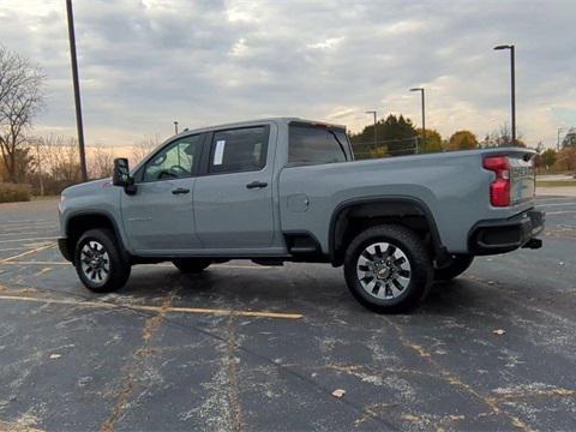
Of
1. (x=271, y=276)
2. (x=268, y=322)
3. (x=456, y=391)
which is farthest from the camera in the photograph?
(x=271, y=276)

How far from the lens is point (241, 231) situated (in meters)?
5.59

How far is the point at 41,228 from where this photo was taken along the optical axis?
678 inches

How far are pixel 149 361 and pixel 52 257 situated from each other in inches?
274

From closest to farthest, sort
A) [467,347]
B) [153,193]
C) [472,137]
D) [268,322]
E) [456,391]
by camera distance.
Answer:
[456,391] → [467,347] → [268,322] → [153,193] → [472,137]

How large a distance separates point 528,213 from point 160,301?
162 inches

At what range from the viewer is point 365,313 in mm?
5117

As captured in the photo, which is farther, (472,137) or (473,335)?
(472,137)

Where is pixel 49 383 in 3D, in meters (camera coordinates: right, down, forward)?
(-1.72, 1.21, 3.84)

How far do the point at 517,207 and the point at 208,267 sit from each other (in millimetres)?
5046

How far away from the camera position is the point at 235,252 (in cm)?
573

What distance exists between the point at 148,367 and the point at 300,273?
365 cm

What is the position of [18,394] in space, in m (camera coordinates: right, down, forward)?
(-1.87, 1.24, 3.69)

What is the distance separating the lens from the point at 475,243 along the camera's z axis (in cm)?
449

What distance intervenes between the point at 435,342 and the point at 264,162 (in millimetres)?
2493

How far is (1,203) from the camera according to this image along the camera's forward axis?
38.1 metres

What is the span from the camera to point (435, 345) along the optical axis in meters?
4.18

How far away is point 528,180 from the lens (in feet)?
16.7

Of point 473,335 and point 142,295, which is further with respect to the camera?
point 142,295

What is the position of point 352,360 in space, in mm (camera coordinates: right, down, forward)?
(486, 1092, 3929)

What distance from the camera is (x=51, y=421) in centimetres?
324

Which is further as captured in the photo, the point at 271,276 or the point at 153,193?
the point at 271,276

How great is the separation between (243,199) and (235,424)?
2819mm
